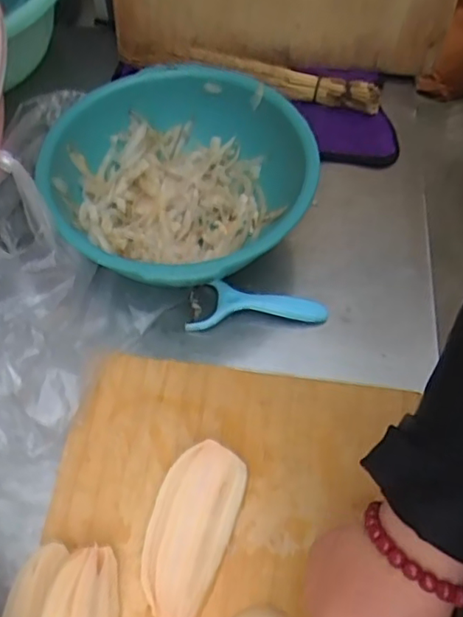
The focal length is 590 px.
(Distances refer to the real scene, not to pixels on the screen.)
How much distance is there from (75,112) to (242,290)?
0.279m

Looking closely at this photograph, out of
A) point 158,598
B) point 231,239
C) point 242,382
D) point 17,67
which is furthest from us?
point 17,67

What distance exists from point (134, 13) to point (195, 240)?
0.382 m

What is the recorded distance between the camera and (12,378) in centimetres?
50.7

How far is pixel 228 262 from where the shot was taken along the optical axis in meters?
0.547

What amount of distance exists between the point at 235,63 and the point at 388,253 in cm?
32.6

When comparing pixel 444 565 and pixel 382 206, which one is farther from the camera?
pixel 382 206

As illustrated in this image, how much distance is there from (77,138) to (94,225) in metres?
0.104

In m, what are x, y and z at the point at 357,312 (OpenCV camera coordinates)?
(0.131, 0.005, 0.639)

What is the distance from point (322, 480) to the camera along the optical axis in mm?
531

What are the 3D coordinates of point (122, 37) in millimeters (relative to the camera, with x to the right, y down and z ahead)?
(-160, -394, 868)

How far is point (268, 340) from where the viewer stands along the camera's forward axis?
2.050ft

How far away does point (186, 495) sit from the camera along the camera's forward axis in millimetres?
499

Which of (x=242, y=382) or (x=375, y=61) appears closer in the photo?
(x=242, y=382)

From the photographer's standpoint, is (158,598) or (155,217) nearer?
(158,598)

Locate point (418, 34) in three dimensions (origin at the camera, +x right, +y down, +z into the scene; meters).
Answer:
(0.244, -0.361, 0.821)

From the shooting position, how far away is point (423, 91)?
194.1 cm

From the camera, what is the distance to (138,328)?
0.590 metres

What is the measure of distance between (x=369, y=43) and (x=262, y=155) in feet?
0.882

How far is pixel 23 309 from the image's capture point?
52.1cm

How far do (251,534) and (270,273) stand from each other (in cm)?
27.9

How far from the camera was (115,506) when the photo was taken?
0.507 metres

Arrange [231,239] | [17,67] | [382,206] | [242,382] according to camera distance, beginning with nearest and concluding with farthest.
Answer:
[242,382], [231,239], [382,206], [17,67]
